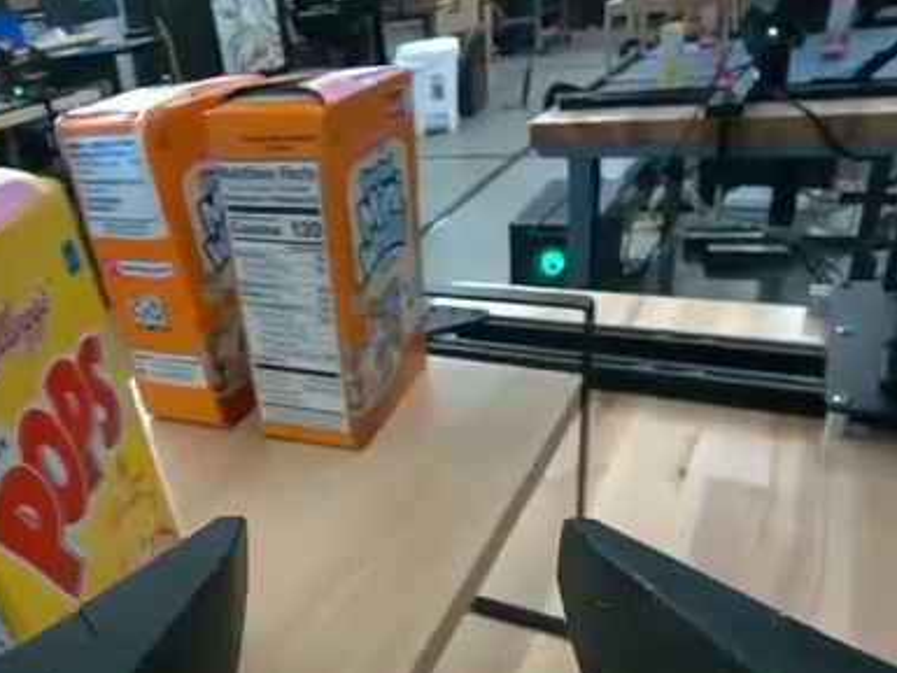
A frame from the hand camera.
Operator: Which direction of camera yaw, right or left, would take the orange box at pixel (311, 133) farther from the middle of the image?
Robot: Right.
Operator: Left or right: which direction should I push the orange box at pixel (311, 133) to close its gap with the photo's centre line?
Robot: Right.
